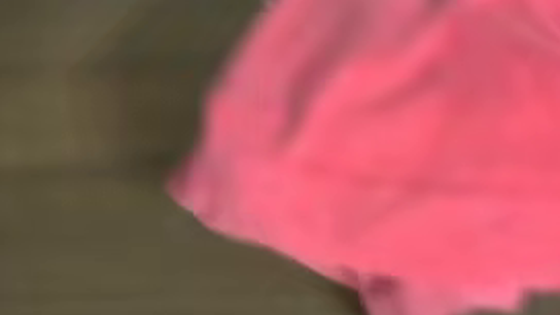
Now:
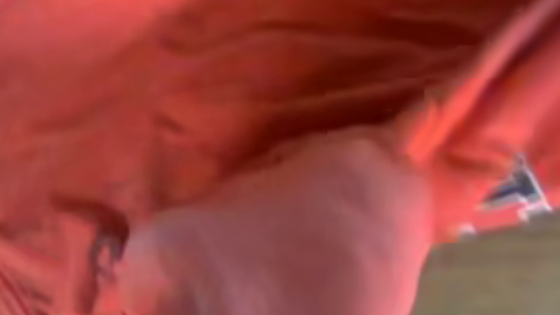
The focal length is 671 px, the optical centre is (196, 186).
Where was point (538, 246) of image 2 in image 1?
out of view
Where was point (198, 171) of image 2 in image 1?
out of view
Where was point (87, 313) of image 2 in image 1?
out of view
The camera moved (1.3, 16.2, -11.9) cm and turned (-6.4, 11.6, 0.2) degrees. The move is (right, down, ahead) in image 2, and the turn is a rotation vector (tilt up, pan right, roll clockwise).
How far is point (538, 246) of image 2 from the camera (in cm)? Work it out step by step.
Same point in image 1: out of view, so can't triangulate
Depth ≈ 40.7 cm
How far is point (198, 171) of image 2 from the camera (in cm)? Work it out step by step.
Same point in image 1: out of view, so can't triangulate
Depth ≈ 38.9 cm
